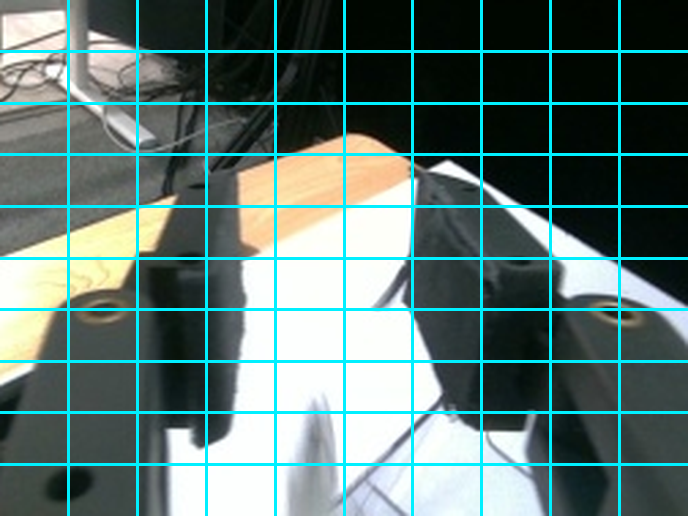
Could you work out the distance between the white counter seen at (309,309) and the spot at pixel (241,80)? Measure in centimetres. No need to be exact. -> 150
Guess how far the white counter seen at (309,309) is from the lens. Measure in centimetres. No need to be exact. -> 36
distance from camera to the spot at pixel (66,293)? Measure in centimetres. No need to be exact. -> 34
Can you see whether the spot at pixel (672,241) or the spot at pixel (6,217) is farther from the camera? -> spot at pixel (6,217)
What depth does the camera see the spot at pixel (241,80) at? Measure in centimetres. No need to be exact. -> 173
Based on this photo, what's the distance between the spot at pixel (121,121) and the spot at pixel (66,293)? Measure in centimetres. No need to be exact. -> 142
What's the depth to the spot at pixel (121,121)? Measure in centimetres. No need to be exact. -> 163
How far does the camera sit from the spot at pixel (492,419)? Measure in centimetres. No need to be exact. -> 10
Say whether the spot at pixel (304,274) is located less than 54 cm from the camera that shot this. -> yep
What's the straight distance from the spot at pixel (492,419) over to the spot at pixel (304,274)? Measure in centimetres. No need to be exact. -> 29
